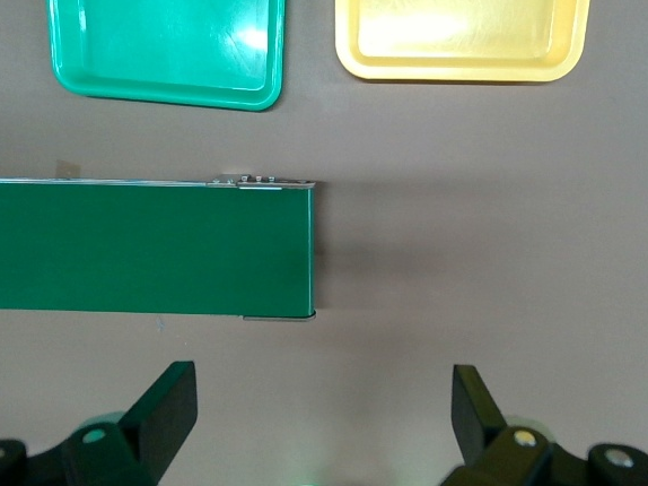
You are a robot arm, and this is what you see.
Tell me how much farther the gripper must advance to line up with the yellow tray located at x=443, y=11.
A: 6.7 inches B: 27.8 inches C: 13.6 inches
=> C
how far left-right is the yellow tray located at x=443, y=11 relative to the hand
A: 4.3 inches to the right B: 4.3 inches to the left
=> A
up or down in the cam view to aim at the yellow tray located at x=443, y=11
A: down B: up
=> B
